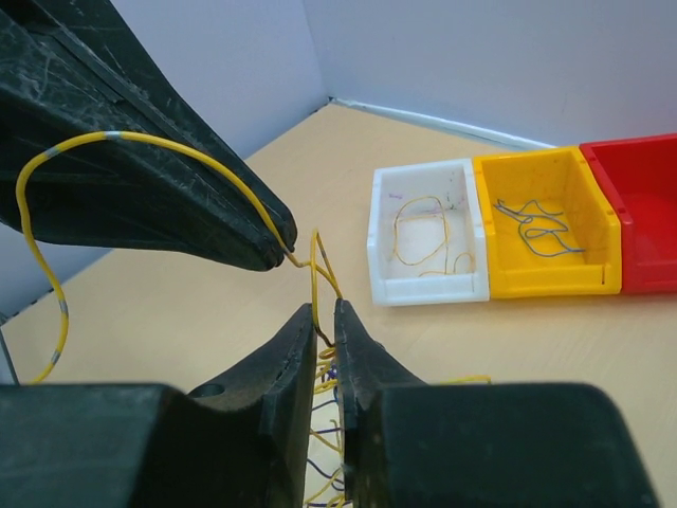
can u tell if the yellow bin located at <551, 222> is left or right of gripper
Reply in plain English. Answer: From the hand's current position, the yellow bin located at <551, 222> is to the right.
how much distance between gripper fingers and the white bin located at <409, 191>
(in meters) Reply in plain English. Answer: The distance separating the white bin located at <409, 191> from the fingertips is 0.412 m.
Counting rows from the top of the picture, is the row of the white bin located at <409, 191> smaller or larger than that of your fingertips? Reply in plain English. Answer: The row number is smaller for the white bin located at <409, 191>.
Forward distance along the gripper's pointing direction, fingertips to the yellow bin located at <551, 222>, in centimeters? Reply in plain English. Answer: In the pointing direction, the distance still to close between the jaws and the yellow bin located at <551, 222> is 26.8 cm.
